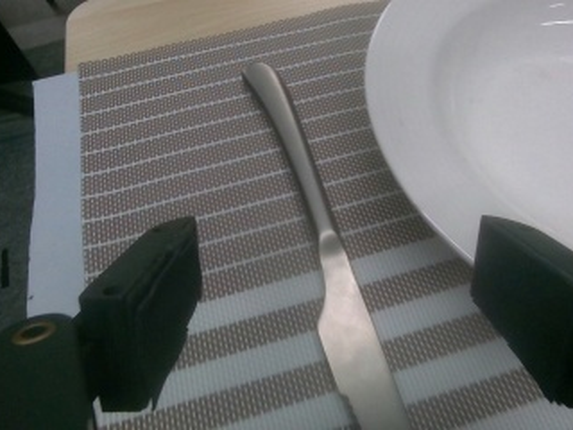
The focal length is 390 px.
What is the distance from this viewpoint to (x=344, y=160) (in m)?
0.181

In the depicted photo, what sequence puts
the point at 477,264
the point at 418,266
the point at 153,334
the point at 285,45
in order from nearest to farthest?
the point at 153,334 < the point at 477,264 < the point at 418,266 < the point at 285,45

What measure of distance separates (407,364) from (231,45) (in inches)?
7.20

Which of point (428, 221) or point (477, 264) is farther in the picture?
point (428, 221)

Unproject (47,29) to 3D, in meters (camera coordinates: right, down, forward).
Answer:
(-0.593, -0.461, 0.979)

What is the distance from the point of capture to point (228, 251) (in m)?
0.165

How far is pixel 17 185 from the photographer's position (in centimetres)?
92.3

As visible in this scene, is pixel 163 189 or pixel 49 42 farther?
pixel 49 42

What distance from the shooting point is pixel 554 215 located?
155 mm

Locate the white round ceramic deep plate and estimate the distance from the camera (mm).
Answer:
(547, 115), 178 mm

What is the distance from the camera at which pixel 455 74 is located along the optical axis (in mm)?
179

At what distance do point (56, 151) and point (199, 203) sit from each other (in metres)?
0.081

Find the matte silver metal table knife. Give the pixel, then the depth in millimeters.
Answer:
[323, 242], 161 millimeters

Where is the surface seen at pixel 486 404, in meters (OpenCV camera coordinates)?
(0.070, 0.066, 0.132)

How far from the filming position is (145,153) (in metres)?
0.189

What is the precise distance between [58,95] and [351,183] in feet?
0.534

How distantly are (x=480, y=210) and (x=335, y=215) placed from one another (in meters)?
0.058

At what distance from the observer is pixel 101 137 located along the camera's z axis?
0.639 ft

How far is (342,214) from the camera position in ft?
0.554
